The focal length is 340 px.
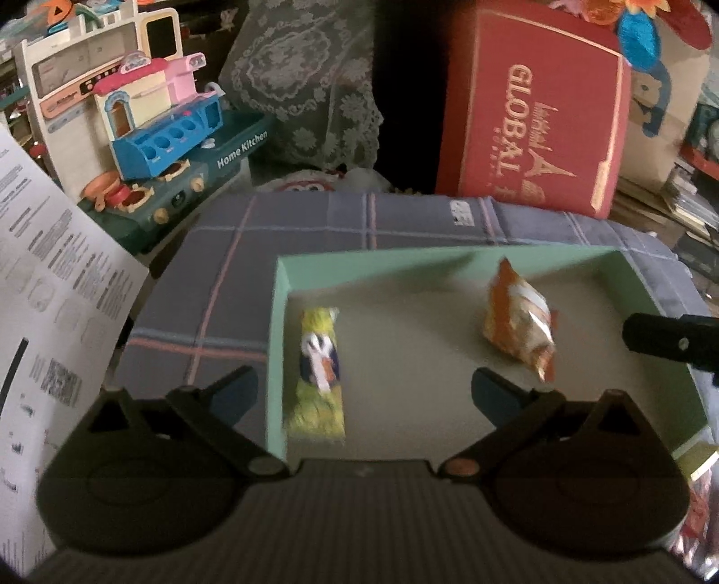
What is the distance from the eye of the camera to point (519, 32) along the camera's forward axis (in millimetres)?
374

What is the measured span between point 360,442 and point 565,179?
52.8 centimetres

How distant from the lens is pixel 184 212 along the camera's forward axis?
1.914ft

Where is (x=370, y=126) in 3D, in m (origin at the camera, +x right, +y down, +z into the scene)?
(0.019, -0.394, 0.755)

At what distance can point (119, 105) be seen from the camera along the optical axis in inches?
18.50

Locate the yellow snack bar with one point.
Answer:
(320, 360)

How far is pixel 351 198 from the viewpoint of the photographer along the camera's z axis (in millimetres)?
435

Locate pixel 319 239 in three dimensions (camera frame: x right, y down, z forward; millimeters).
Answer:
(-50, -56, 384)

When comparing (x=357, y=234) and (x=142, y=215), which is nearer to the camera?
(x=357, y=234)

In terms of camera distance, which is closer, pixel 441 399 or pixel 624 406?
pixel 624 406

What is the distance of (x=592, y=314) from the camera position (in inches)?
12.28

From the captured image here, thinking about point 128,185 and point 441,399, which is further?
point 128,185

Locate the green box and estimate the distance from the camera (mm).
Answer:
(450, 259), 302 mm

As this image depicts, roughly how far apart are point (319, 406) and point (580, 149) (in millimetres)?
561

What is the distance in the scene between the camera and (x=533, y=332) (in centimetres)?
25.1

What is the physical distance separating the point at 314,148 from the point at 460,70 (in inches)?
20.28

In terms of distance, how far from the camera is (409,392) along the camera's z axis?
0.847ft

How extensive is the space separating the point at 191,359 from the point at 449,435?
0.763ft

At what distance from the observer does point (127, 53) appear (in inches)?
17.52
